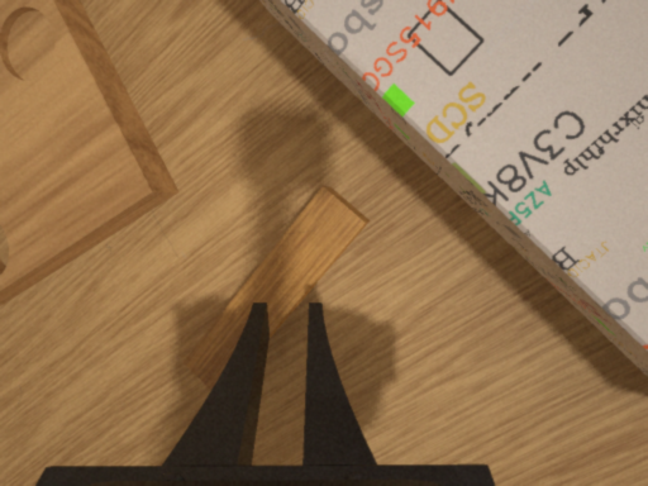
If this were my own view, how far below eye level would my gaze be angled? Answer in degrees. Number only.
74
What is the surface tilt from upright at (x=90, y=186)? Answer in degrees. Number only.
90
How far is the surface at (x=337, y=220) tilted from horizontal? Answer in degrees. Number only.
0
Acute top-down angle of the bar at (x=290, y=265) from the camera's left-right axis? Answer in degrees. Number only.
50
